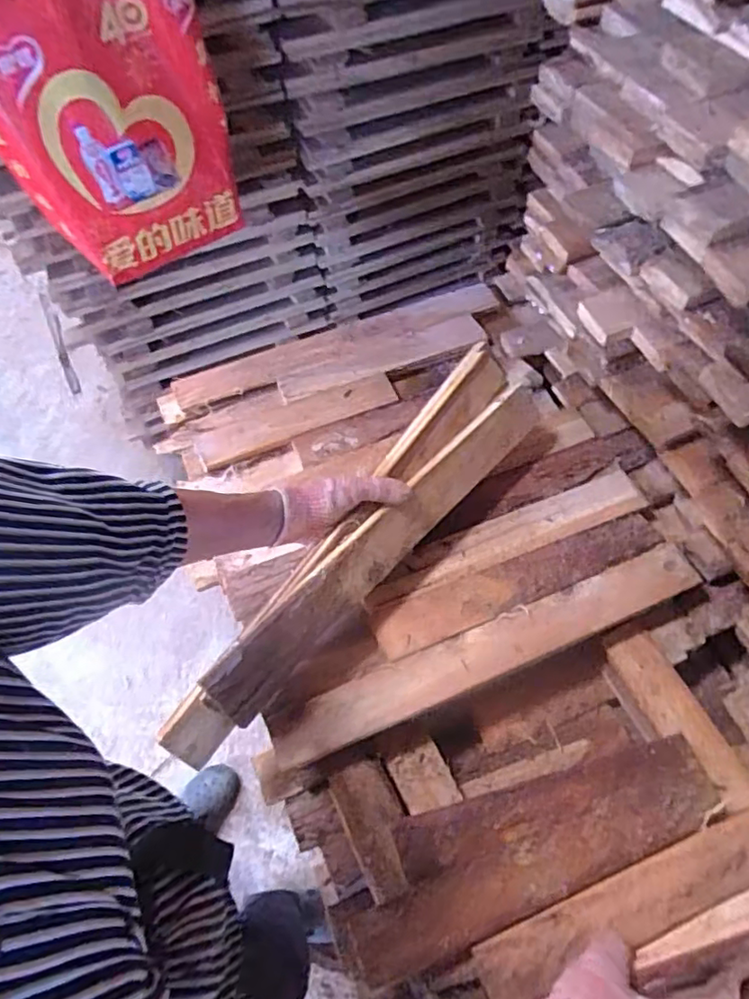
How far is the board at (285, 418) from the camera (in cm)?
78.8
